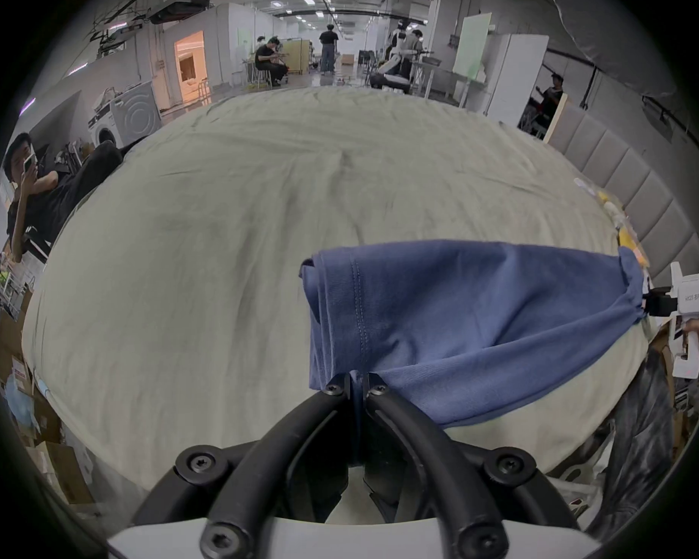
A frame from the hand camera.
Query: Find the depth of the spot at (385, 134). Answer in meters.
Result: 0.318
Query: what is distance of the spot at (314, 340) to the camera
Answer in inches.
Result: 5.0
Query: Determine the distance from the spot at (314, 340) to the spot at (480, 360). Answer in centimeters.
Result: 10.4
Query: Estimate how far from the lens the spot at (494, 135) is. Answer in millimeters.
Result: 474
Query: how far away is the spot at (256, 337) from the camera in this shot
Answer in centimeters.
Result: 12.6
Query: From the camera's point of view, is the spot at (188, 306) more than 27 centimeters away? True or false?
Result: False
